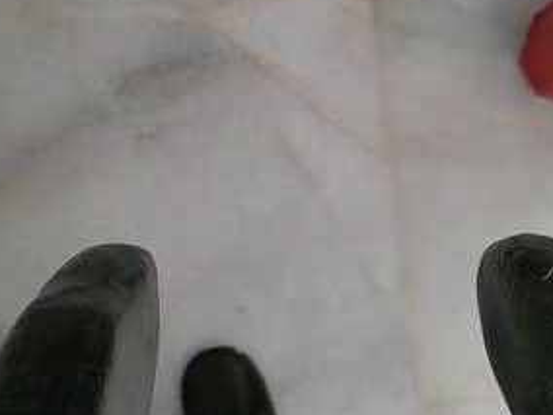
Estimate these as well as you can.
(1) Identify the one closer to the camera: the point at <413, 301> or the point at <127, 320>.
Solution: the point at <127, 320>
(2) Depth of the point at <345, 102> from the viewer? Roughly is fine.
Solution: about 66 centimetres
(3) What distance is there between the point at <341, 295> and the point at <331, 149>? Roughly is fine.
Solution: about 12 centimetres
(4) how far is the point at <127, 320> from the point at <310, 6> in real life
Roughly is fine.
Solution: about 62 centimetres
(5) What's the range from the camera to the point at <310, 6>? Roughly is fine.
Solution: about 67 centimetres
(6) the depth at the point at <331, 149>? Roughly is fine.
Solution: about 66 centimetres
